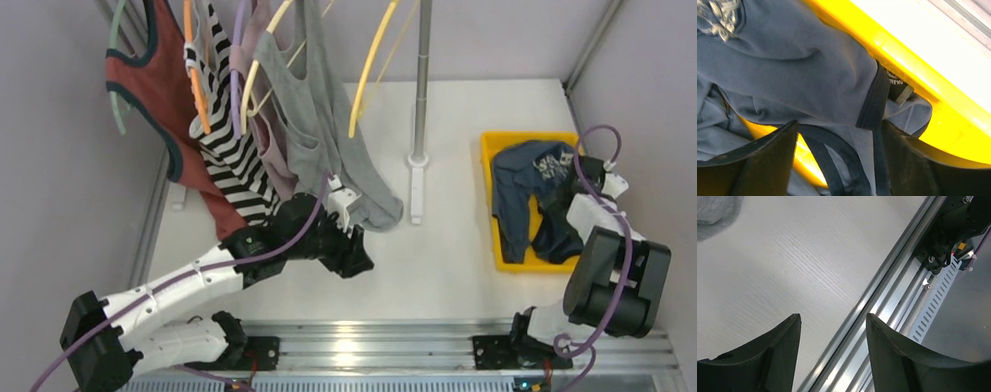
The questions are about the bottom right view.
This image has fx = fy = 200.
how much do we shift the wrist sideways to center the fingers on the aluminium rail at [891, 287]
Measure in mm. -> right: 104
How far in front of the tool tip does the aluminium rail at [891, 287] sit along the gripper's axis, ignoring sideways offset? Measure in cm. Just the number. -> 16.0
